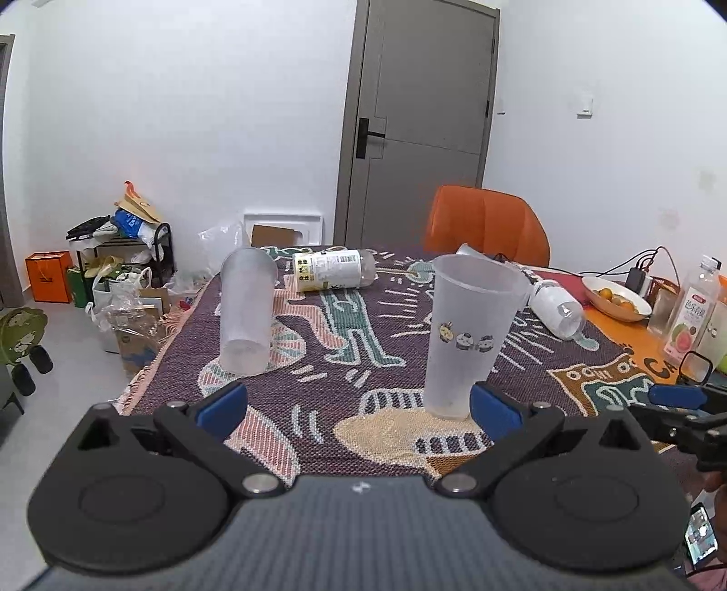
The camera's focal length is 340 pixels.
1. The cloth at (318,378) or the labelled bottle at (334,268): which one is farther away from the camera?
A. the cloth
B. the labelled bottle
B
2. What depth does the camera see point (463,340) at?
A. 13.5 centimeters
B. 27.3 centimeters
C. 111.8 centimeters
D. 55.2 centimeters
B
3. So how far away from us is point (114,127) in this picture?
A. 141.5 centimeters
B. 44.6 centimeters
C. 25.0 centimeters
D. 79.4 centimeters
A
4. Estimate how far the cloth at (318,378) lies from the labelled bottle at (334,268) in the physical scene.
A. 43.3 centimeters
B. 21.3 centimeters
B
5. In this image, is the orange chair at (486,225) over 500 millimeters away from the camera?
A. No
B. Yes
B
